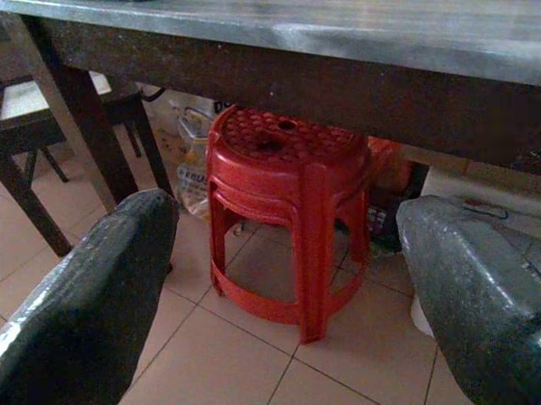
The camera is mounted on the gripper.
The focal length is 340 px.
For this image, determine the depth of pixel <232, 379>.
Roughly 29.8 in.
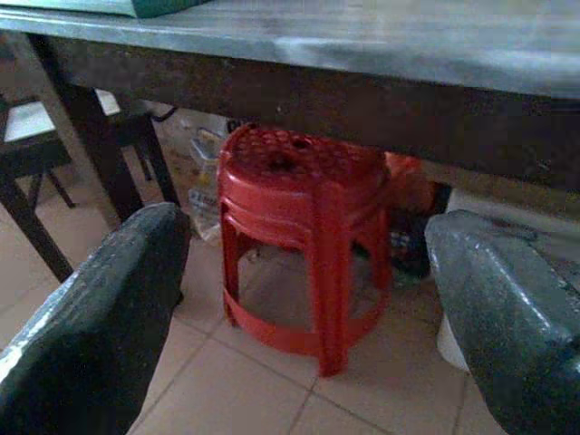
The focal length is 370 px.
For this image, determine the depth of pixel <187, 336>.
Roughly 35.6 in.
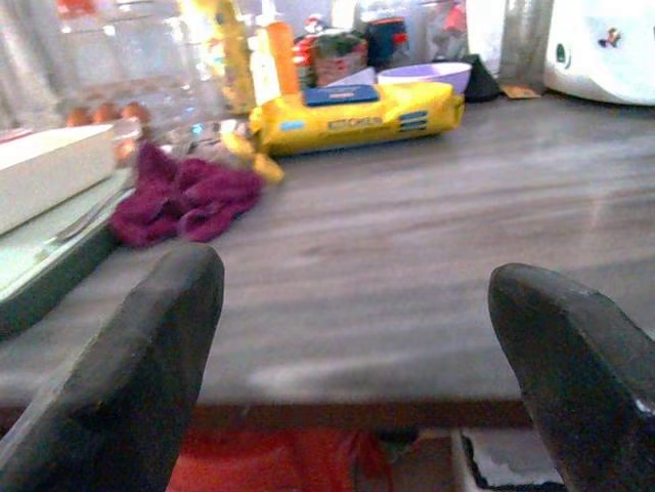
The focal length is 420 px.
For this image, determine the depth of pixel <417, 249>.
Roughly 11.1 in.
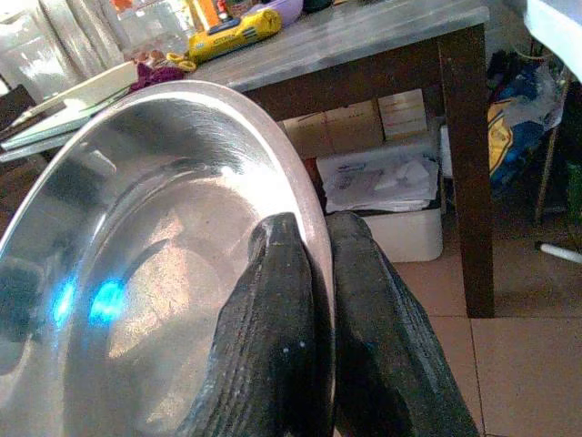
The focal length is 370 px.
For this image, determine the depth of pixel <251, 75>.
Roughly 25.2 in.
